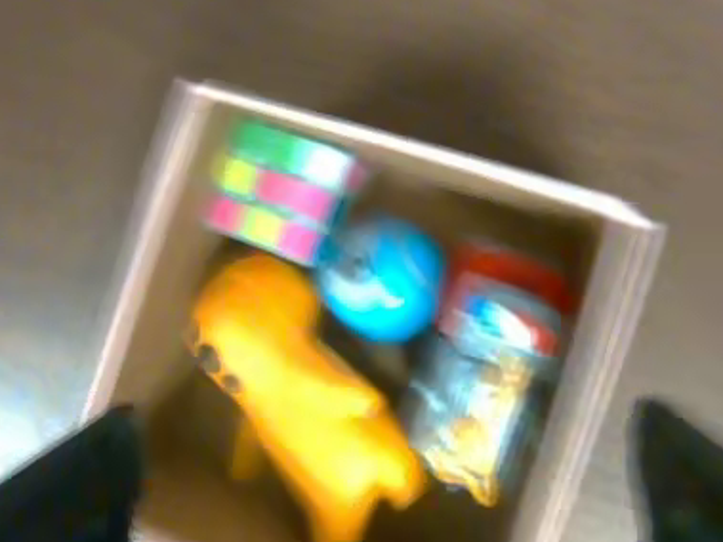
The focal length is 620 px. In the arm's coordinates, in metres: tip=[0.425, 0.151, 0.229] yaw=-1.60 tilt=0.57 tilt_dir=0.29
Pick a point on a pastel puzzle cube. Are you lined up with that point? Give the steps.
Pastel puzzle cube: pixel (287, 176)
Where the gripper would land: (452, 337)
Error right in the picture: about -0.078 m
Error up in the picture: about 0.072 m
Picture right, in the arm's axes = (cos(yaw), sin(yaw)) = (cos(-1.60), sin(-1.60)) = (-0.029, -1.000)
Picture up, in the arm's axes = (-sin(yaw), cos(yaw)) = (1.000, -0.029)
Move = error right * picture right + error up * picture up = -0.078 * (-0.029, -1.000) + 0.072 * (1.000, -0.029) = (0.074, 0.076) m
Goal = tip + move = (0.425, 0.151) + (0.074, 0.076) = (0.499, 0.227) m
Distance to move = sqrt(0.074^2 + 0.076^2) = 0.106 m
Lined up (within 0.02 m)? 0.106 >= 0.02, so no
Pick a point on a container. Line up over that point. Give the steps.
Container: pixel (206, 518)
Where the gripper would land: (452, 337)
Error right in the picture: about -0.112 m
Error up in the picture: about -0.085 m
Picture right, in the arm's axes = (cos(yaw), sin(yaw)) = (cos(-1.60), sin(-1.60)) = (-0.029, -1.000)
Picture up, in the arm's axes = (-sin(yaw), cos(yaw)) = (1.000, -0.029)
Move = error right * picture right + error up * picture up = -0.112 * (-0.029, -1.000) + (-0.085) * (1.000, -0.029) = (-0.082, 0.114) m
Goal = tip + move = (0.425, 0.151) + (-0.082, 0.114) = (0.343, 0.265) m
Distance to move = sqrt((-0.082)^2 + 0.114^2) = 0.140 m
Lined up to begin with (within 0.02 m)? 0.140 >= 0.02, so no
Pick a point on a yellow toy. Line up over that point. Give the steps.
Yellow toy: pixel (321, 422)
Where the gripper would land: (452, 337)
Error right in the picture: about -0.059 m
Error up in the picture: about -0.040 m
Picture right, in the arm's axes = (cos(yaw), sin(yaw)) = (cos(-1.60), sin(-1.60)) = (-0.029, -1.000)
Picture up, in the arm's axes = (-sin(yaw), cos(yaw)) = (1.000, -0.029)
Move = error right * picture right + error up * picture up = -0.059 * (-0.029, -1.000) + (-0.040) * (1.000, -0.029) = (-0.038, 0.060) m
Goal = tip + move = (0.425, 0.151) + (-0.038, 0.060) = (0.387, 0.211) m
Distance to move = sqrt((-0.038)^2 + 0.060^2) = 0.071 m
Lined up to begin with (within 0.02 m)? 0.071 >= 0.02, so no
